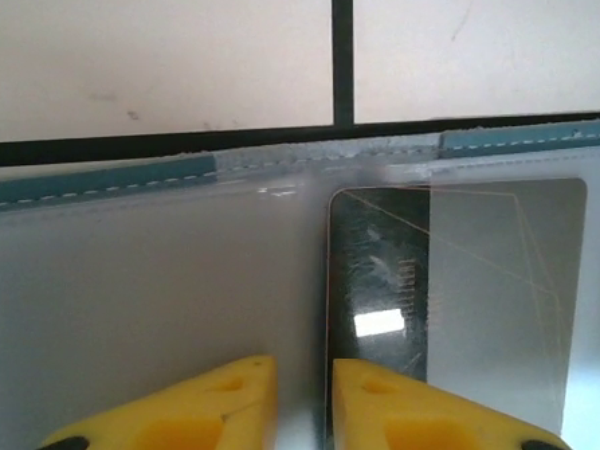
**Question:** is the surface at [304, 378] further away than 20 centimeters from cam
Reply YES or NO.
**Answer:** NO

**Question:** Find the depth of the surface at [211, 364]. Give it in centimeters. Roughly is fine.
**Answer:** 10 centimeters

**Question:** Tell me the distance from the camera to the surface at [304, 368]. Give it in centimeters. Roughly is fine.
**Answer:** 10 centimeters

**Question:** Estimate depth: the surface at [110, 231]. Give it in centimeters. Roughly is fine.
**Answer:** 9 centimeters

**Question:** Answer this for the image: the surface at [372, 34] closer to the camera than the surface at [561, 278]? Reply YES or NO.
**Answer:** YES

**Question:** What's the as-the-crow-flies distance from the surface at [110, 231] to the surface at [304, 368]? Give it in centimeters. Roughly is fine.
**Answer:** 4 centimeters

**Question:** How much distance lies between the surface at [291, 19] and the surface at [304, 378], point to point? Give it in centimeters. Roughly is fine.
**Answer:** 7 centimeters

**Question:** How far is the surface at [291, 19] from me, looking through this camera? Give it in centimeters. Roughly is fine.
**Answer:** 9 centimeters

